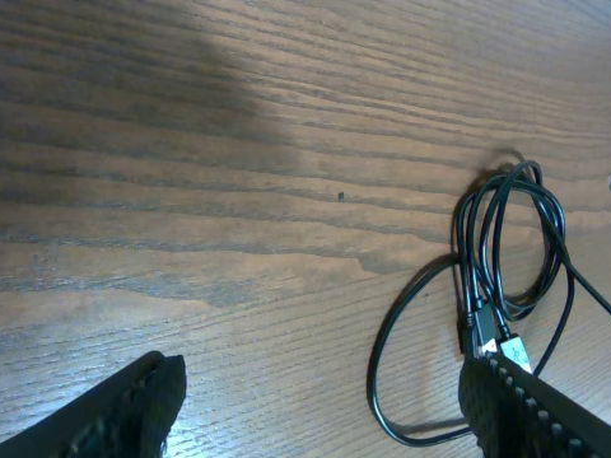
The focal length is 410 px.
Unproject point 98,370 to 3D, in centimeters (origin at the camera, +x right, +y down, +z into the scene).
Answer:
(-7.2, 5.0, 14.7)

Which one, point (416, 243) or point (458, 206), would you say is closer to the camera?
point (416, 243)

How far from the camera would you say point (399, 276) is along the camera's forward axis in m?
0.226

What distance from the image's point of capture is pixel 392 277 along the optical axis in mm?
223

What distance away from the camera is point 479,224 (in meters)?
0.264

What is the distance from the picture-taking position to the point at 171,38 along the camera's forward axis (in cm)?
16.1

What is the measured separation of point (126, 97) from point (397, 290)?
15.9 centimetres

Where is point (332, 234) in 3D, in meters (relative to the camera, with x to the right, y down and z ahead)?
(0.014, 0.003, 0.201)

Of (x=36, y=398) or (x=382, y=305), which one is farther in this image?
(x=382, y=305)

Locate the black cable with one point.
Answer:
(472, 274)

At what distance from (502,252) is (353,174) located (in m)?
0.139

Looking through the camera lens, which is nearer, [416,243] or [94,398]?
[94,398]

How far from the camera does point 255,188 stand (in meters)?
0.179

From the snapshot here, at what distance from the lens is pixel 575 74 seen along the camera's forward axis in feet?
1.116

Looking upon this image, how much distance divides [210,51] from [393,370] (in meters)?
0.181

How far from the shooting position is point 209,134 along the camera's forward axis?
169mm

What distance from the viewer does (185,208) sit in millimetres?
163

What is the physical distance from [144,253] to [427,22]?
0.666 feet
